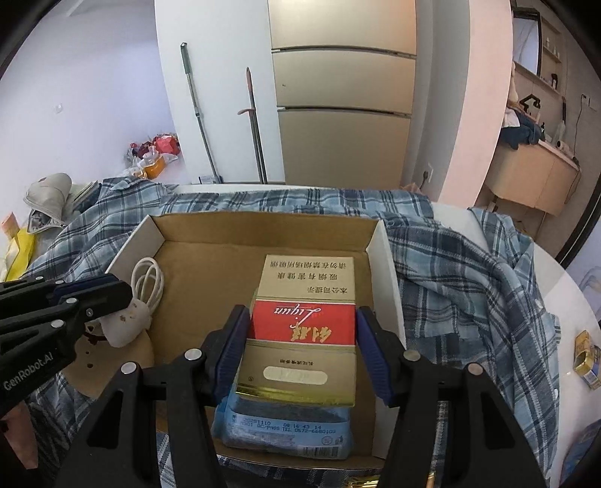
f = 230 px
- Which one is closer up, the blue plastic packet at (285, 431) or the point at (224, 169)? Return JSON.
- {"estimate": "blue plastic packet at (285, 431)"}
- Tell me by how much the point at (319, 316) is farther from the camera than the point at (212, 396). (Unit: inches) Return JSON.
- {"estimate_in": 2.1}
- the gold-and-red carton at (304, 322) further from lens than the point at (188, 151)
Return JSON.
- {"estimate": false}
- Compare the depth of the point at (160, 288) and the point at (208, 122). Which is farther? Return JSON.
- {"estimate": "point at (208, 122)"}
- Let me know the depth of the point at (362, 77). (Unit: inches) Return JSON.
- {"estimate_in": 24.7}
